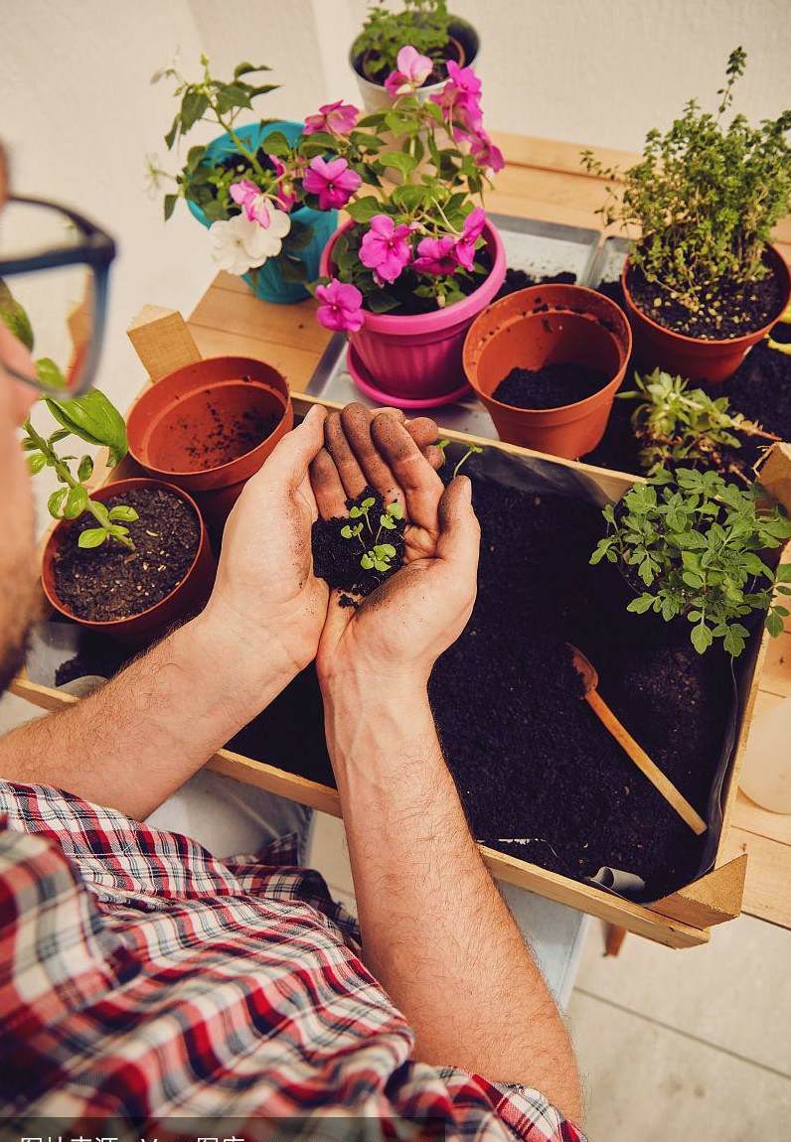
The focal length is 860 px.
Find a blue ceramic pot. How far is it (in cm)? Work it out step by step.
Location: (305, 215)
Edges: (248, 124), (301, 301)
Size in the image = √((301 − 248)² + (301 − 124)²) = 185 px
Physical size ≈ 15.3 cm
Depth = focal length × physical size ÷ size in the image = 860 × 15.3 ÷ 185 = 71.1 cm
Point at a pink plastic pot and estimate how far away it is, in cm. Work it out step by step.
Location: (420, 336)
Edges: (368, 379), (503, 265)
Size in the image = √((503 − 368)² + (379 − 265)²) = 177 px
Physical size ≈ 13.0 cm
Depth = focal length × physical size ÷ size in the image = 860 × 13.0 ÷ 177 = 63.2 cm
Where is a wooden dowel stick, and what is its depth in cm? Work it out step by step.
Location: (646, 763)
Edges: (587, 691), (704, 831)
Size in the image = √((704 − 587)² + (831 − 691)²) = 182 px
Physical size ≈ 11.1 cm
Depth = focal length × physical size ÷ size in the image = 860 × 11.1 ÷ 182 = 52.5 cm
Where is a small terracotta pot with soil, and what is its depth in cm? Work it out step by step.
Location: (549, 366)
Edges: (545, 451), (553, 287)
Size in the image = √((553 − 545)² + (451 − 287)²) = 164 px
Physical size ≈ 11.9 cm
Depth = focal length × physical size ÷ size in the image = 860 × 11.9 ÷ 164 = 62.4 cm
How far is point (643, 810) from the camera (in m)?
0.517
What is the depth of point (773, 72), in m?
0.837
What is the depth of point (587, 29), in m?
0.881
